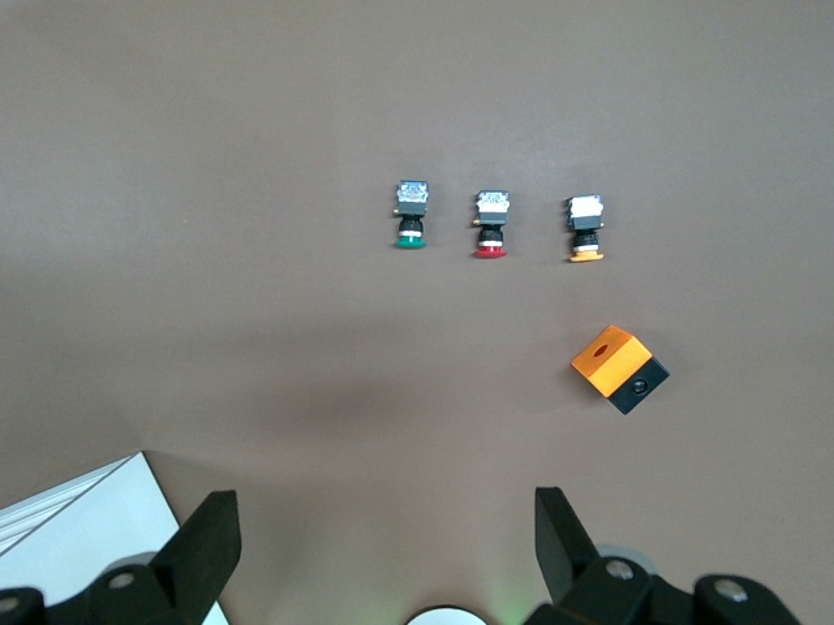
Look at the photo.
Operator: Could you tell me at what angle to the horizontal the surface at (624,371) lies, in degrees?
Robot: 4°
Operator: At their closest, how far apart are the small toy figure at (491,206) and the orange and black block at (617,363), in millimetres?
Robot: 155 millimetres
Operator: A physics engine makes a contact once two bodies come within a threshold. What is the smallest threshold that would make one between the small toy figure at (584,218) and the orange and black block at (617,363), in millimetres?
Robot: 84 millimetres
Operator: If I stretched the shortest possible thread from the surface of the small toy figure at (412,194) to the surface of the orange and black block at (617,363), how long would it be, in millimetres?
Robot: 235 millimetres
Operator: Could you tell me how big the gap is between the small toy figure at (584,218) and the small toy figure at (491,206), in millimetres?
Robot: 71 millimetres
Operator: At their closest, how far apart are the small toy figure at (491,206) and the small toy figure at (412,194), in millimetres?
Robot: 57 millimetres
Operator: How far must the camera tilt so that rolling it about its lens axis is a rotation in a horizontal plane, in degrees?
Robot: 9°
